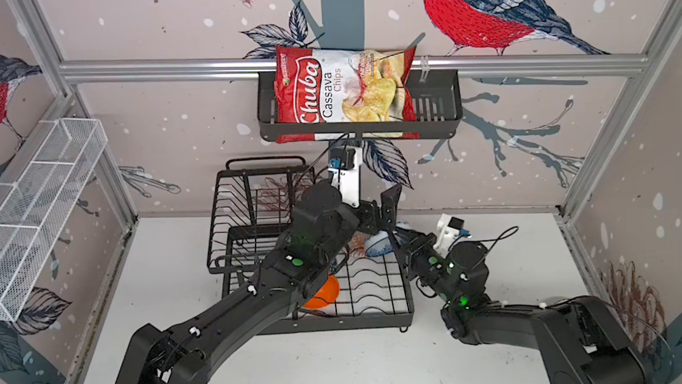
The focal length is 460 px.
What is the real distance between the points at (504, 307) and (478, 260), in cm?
9.8
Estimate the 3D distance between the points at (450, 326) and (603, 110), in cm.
68.5
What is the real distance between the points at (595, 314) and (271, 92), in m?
0.70
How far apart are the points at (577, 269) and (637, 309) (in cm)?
16.1
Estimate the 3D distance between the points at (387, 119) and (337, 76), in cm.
12.6
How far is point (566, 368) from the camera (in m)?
0.53
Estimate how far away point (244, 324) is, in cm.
69.8
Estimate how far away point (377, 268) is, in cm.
110.0
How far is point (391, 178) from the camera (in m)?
1.23
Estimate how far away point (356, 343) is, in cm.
99.6
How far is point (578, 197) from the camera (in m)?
1.24
